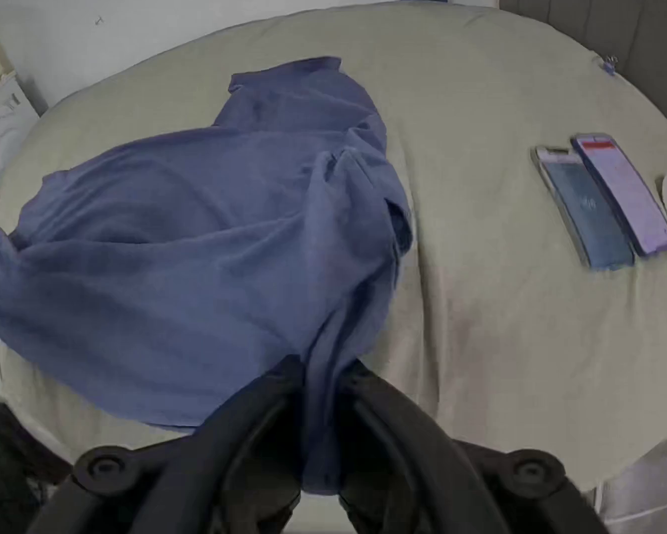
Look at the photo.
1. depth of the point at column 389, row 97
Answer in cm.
Roughly 29.5 cm from the viewpoint.
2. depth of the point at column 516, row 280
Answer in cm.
Roughly 17.8 cm from the viewpoint.
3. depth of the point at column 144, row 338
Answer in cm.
Roughly 17.6 cm from the viewpoint.
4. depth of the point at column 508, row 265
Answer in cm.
Roughly 18.5 cm from the viewpoint.
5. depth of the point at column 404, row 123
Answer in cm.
Roughly 26.9 cm from the viewpoint.
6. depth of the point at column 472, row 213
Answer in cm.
Roughly 20.8 cm from the viewpoint.
